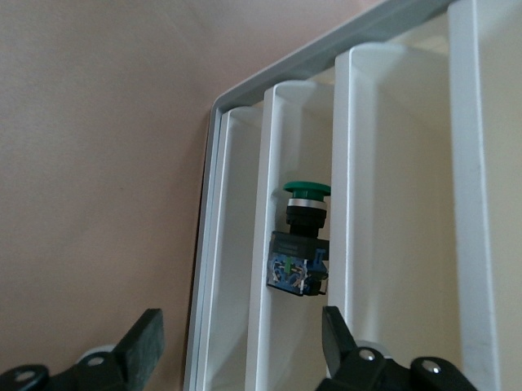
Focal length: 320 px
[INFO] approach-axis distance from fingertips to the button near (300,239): 1.7 inches
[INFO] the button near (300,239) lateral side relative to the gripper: right
